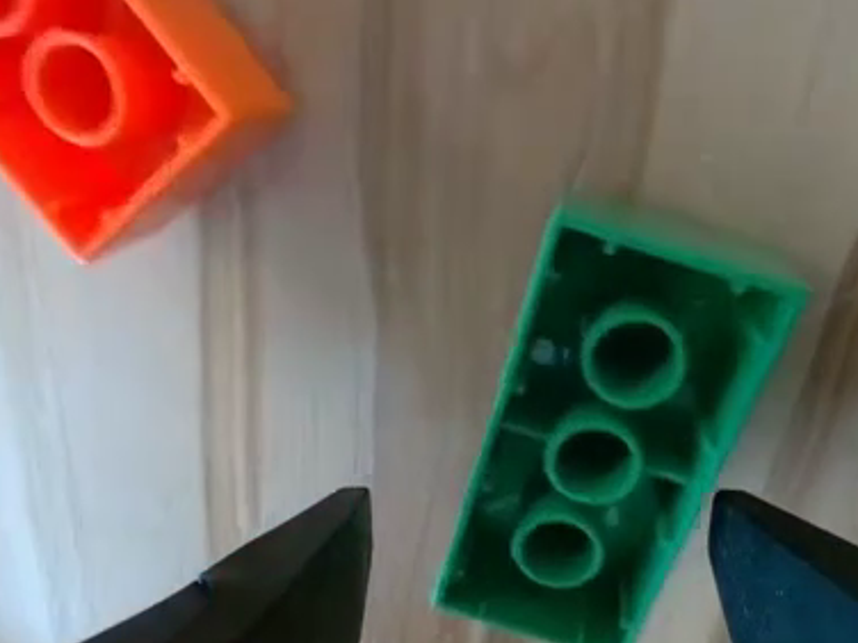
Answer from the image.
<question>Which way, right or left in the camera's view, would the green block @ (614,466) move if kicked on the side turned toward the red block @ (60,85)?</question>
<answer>right</answer>
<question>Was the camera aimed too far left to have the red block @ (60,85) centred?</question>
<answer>no</answer>
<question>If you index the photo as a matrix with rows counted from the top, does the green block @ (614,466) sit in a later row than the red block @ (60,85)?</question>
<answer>yes</answer>
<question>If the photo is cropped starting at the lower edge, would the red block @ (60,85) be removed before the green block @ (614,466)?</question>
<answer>no</answer>
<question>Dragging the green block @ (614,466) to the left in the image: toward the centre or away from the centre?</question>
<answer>toward the centre</answer>
